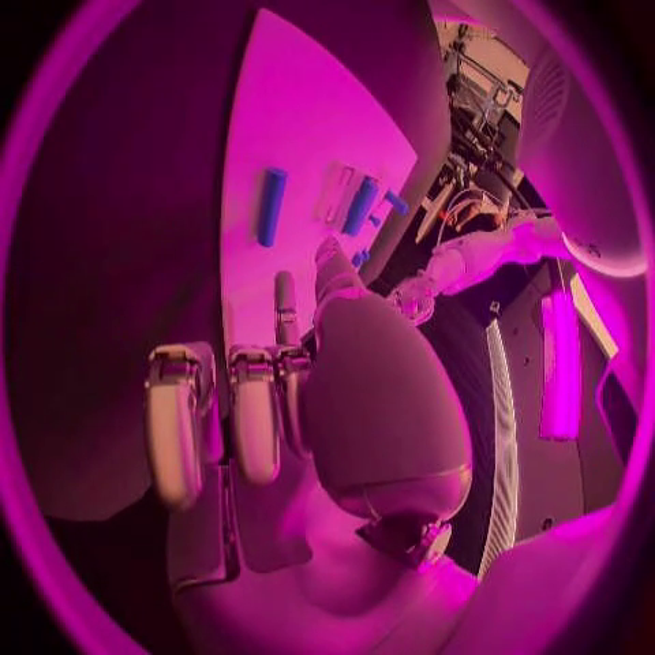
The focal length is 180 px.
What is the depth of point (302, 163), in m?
0.13
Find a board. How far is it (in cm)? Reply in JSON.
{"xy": [300, 122], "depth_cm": 10.0}
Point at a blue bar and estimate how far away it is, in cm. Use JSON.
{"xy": [272, 205], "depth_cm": 11.7}
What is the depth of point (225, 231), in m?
0.12
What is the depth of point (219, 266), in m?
0.13
